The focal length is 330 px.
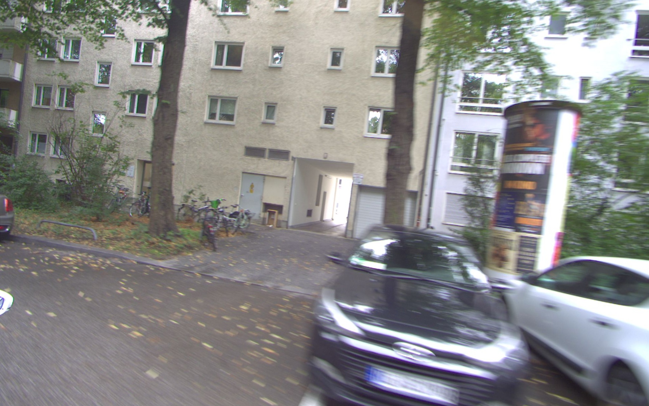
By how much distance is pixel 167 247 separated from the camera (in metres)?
8.05

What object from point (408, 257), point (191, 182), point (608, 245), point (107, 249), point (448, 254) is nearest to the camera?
point (448, 254)

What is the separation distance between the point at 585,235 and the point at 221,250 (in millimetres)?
9476

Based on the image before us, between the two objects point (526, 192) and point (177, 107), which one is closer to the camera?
point (526, 192)

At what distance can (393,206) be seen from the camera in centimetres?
731

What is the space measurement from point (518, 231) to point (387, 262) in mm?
3920

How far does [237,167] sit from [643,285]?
53.6 feet

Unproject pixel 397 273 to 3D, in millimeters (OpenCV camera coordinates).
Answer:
(970, 796, 4517)

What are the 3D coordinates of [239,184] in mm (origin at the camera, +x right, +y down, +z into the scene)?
(-4478, -1352, 17263)

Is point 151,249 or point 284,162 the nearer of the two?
point 151,249

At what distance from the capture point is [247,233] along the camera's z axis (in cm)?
1323

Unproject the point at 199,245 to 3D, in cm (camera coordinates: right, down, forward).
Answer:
(-348, 87, 916)

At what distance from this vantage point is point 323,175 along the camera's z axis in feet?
74.1

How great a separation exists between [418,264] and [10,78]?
1039 inches

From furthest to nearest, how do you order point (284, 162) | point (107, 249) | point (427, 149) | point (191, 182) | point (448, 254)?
point (191, 182) → point (284, 162) → point (427, 149) → point (107, 249) → point (448, 254)

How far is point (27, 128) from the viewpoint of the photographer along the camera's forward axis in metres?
20.3

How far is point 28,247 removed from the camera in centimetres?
696

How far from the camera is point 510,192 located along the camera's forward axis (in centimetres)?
713

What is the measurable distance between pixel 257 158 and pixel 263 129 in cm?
148

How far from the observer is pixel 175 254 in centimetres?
794

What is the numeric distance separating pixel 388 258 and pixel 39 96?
25587 mm

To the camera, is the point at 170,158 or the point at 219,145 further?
the point at 219,145

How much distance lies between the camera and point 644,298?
2.77 metres
